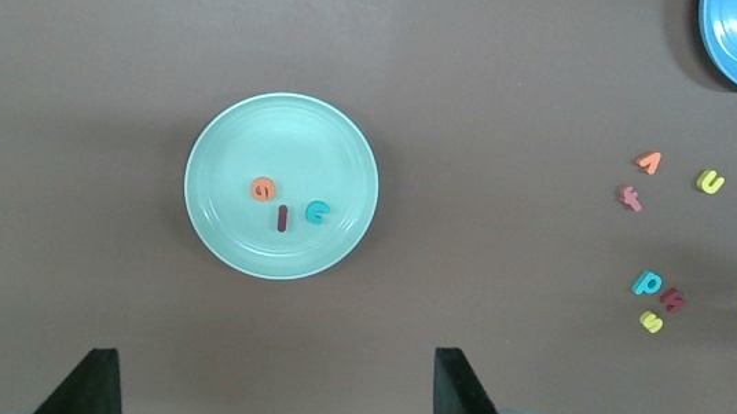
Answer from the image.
### What's the distance from the claw tips to the pale mint-green round plate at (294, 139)? A rough figure will do.
0.40 metres

